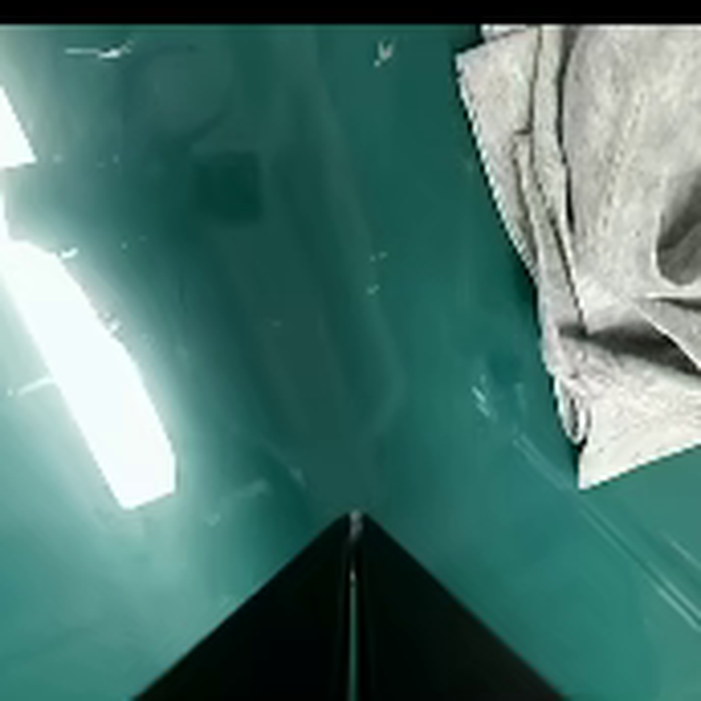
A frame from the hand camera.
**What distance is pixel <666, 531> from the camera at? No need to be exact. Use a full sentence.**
From where the picture was taken, pixel <666, 531> is about 39 centimetres away.

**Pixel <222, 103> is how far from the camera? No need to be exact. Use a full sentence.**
The camera sees pixel <222, 103> at a depth of 29 centimetres.

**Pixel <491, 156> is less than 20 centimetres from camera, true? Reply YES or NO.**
NO

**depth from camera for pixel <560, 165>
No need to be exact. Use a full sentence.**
The range from the camera to pixel <560, 165> is 30 centimetres.

